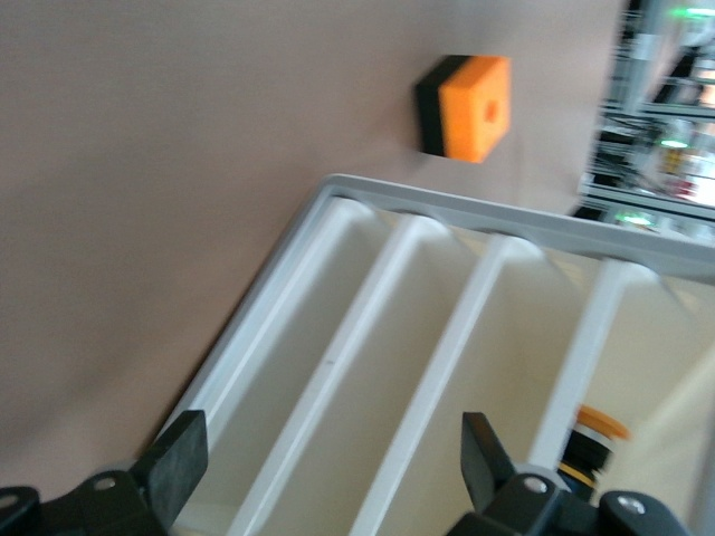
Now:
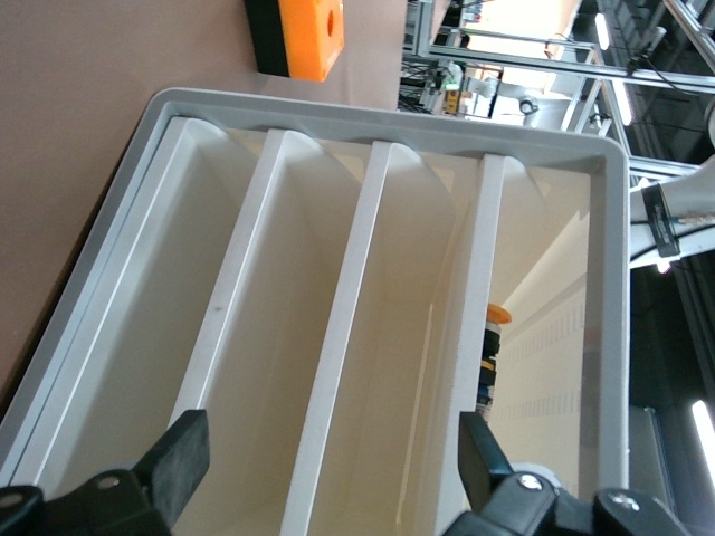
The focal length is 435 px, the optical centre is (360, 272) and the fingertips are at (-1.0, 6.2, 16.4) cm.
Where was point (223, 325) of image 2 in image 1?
[331, 377]
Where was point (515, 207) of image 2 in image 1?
[646, 313]
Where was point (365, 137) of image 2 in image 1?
[490, 229]
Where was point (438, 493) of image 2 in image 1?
out of view
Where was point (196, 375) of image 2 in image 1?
[299, 416]
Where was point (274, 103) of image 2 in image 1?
[414, 192]
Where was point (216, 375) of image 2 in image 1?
[316, 419]
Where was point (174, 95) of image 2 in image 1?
[336, 180]
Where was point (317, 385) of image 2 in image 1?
[393, 450]
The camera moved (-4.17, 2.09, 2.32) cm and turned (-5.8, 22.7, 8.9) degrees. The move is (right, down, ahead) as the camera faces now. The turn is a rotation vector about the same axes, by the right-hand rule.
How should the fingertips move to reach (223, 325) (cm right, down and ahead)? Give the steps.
In image 1: (331, 377)
Lens distortion: small
Without the rotation = (331, 377) rotated by (5.8, -22.7, -8.9) degrees = (162, 357)
Shift in x = 162 - 223 = -61 px
Pixels from centre = 162 - 360 = -198 px
Depth = (focal length * move right - pixels from centre * move ahead) / shift = (435 * (-4.17) - (-198) * 2.32) / (-61) = (-1813.95 - (-459.36)) / (-61) = -1354.59 / (-61) = 22.2 cm
Right of the camera = (x - centre x) * depth / focal length = (223 - 360) * 22.2 / 435 = -7.0 cm
Down from the camera = (y - centre y) * depth / focal length = (325 - 272) * 22.2 / 435 = 2.7 cm
Offset = (right, down, depth) - fingertips = (-7.0, 2.7, 22.2) - (-1.0, 6.2, 16.4) = (-6.0, -3.5, 5.8) cm
Would closing now pinch that exact spot? no
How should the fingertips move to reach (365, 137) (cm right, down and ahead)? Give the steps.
In image 1: (490, 229)
Lens distortion: small
Without the rotation = (490, 229) rotated by (5.8, -22.7, -8.9) degrees = (304, 180)
Shift in x = 304 - 365 = -61 px
Pixels from centre = 304 - 360 = -56 px
Depth = (focal length * move right - pixels from centre * move ahead) / shift = (435 * (-4.17) - (-56) * 2.32) / (-61) = (-1813.95 - (-129.92)) / (-61) = -1684.03 / (-61) = 27.6 cm
Right of the camera = (x - centre x) * depth / focal length = (365 - 360) * 27.6 / 435 = 0.3 cm
Down from the camera = (y - centre y) * depth / focal length = (137 - 272) * 27.6 / 435 = -8.6 cm
Offset = (right, down, depth) - fingertips = (0.3, -8.6, 27.6) - (-1.0, 6.2, 16.4) = (1.3, -14.8, 11.2) cm
Would closing now pinch that exact spot? no
